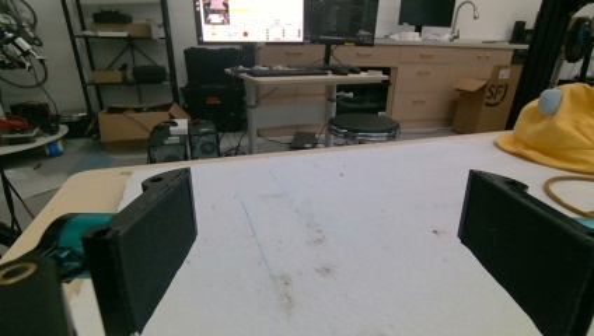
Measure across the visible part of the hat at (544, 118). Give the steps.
Actual span ≈ 12.1 cm
Edge pixels: (544, 91), (544, 164)
Span in the image = 164 - 91 = 73 px
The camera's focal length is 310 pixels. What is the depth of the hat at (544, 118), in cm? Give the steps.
Distance = focal length × actual span / span in the image = 310 × 12.1 / 73 = 51.4 cm
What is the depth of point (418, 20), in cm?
300.5
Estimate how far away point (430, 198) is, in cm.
36.6
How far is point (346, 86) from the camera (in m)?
2.807
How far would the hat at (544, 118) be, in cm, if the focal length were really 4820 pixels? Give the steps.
Distance = focal length × actual span / span in the image = 4820 × 12.1 / 73 = 798.9 cm
